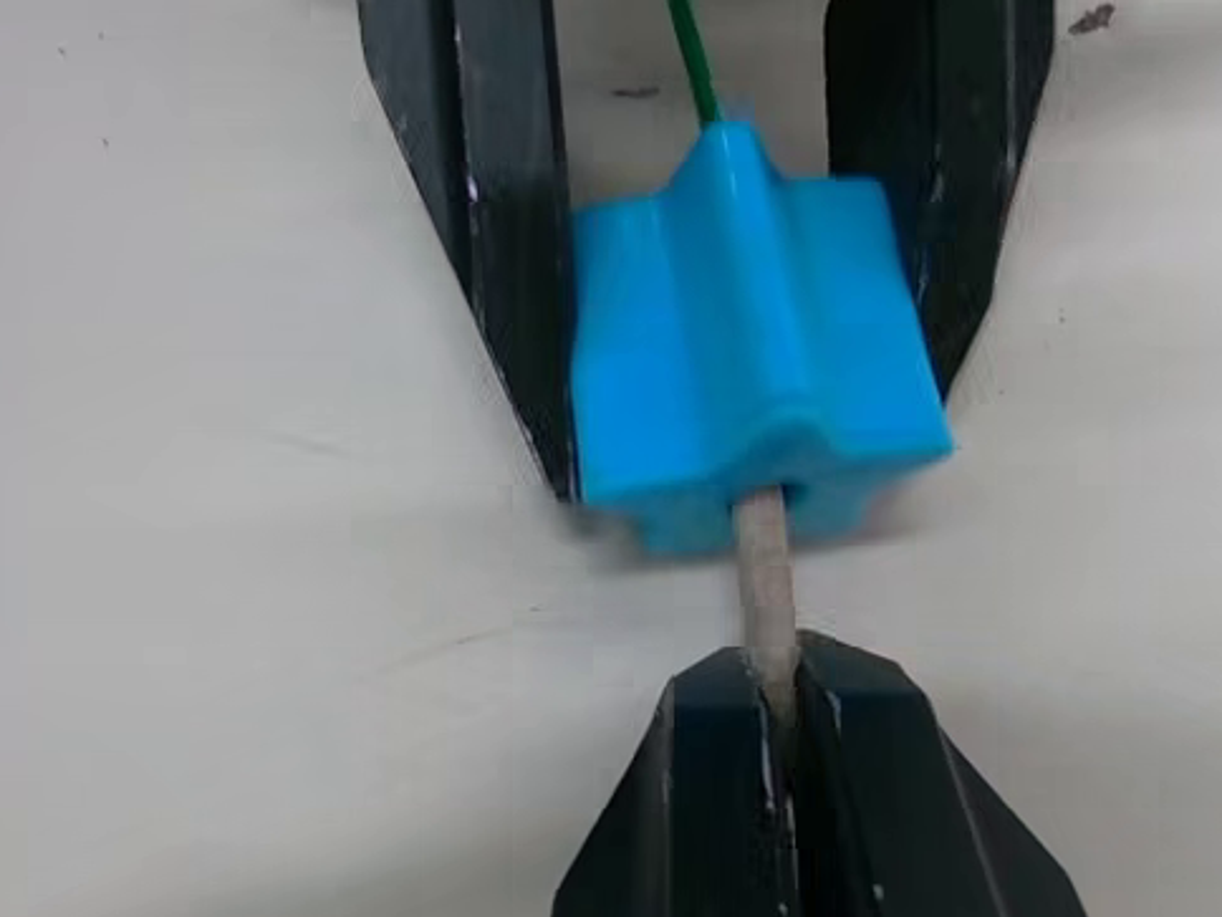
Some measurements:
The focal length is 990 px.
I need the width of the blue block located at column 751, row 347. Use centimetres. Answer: about 3.2cm
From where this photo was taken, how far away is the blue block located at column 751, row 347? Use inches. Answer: about 3.4in
